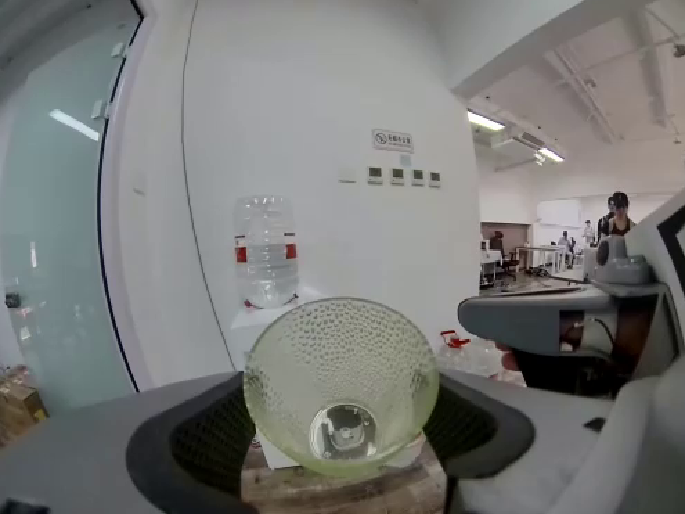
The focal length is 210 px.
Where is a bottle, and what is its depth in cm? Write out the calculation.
Pixel: (262, 219)
Endpoints: (264, 195), (268, 306)
Apparent size = √((268 − 264)² + (306 − 195)²) = 111 px
Real size ≈ 44.2 cm
Depth = focal length × real size ÷ apparent size = 210 × 44.2 ÷ 111 = 83.6 cm
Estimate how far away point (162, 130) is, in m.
0.770
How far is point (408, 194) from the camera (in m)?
1.163
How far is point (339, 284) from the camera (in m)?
1.107
